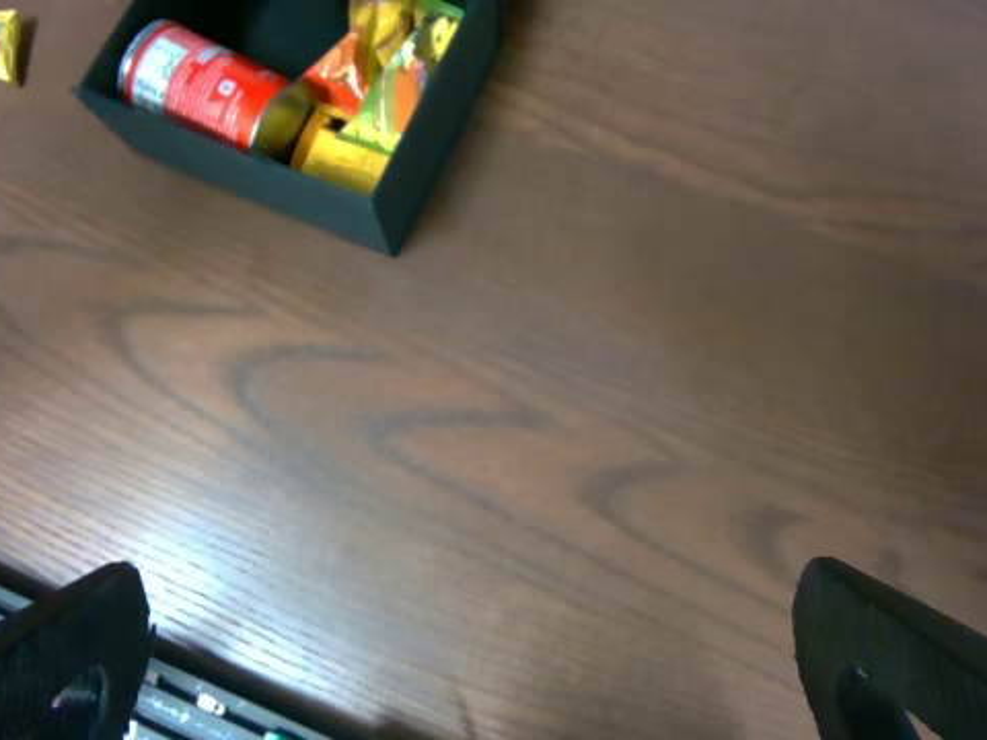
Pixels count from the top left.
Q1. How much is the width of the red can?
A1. Maybe 5.1 centimetres.

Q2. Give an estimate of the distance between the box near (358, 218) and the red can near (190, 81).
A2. About 13.0 centimetres, straight-line.

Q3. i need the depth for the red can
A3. Estimated at 39.2 centimetres.

